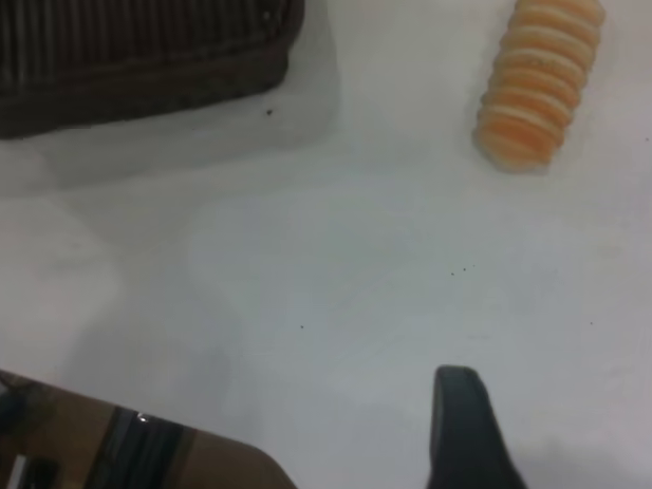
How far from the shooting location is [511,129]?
438 millimetres

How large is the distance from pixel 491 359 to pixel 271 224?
18.8cm

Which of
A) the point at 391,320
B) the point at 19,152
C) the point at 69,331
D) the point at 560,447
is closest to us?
the point at 560,447

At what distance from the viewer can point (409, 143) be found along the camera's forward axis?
0.489 metres

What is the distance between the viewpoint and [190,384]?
0.463m

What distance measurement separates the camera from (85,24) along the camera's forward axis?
52.7 cm

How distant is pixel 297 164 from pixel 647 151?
251 millimetres

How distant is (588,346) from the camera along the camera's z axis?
42.4 cm

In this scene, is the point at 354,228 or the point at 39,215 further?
the point at 39,215

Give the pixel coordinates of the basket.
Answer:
[138,57]

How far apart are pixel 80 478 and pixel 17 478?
131 millimetres

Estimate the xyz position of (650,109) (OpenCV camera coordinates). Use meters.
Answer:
(0.231, -0.096, 0.464)

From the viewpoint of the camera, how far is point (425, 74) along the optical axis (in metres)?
0.503

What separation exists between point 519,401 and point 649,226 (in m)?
0.149

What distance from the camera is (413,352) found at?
443mm

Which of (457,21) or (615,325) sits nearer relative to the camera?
(615,325)

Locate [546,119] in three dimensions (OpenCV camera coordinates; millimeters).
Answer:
(148, -84, 437)

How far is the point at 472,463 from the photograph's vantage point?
0.297 feet
